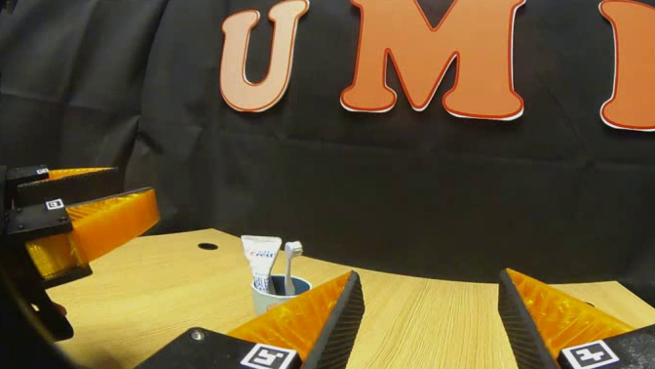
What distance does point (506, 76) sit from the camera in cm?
45.3

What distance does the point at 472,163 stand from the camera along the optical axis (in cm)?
52.4

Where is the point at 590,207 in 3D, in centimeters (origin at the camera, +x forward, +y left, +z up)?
(42.7, -47.5, -7.0)

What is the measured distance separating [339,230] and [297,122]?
0.945ft

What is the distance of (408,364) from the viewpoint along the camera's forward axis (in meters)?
0.33

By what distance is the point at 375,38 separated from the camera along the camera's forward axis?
0.56 metres

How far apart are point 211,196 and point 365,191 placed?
50.3 cm

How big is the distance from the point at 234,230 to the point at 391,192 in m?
0.50

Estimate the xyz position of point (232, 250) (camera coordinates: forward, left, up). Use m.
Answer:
(0.758, 0.250, -0.191)

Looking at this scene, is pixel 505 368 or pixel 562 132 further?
pixel 562 132

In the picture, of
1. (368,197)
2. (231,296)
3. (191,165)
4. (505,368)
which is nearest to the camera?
(505,368)

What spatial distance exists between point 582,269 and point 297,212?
0.65m

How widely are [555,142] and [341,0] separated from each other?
0.56 meters

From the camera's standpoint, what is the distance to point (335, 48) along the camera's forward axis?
60.8 centimetres

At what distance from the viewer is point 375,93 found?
583mm

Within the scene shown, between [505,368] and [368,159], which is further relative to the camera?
[368,159]

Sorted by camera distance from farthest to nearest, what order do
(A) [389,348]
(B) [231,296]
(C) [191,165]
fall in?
(C) [191,165], (B) [231,296], (A) [389,348]

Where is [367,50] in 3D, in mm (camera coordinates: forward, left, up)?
(571, -69, 304)

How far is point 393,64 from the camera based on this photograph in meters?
0.56

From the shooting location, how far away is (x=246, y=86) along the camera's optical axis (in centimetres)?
74.9

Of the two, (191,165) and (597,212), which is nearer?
(597,212)

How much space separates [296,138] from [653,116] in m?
0.76

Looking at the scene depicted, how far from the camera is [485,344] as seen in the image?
13.51 inches
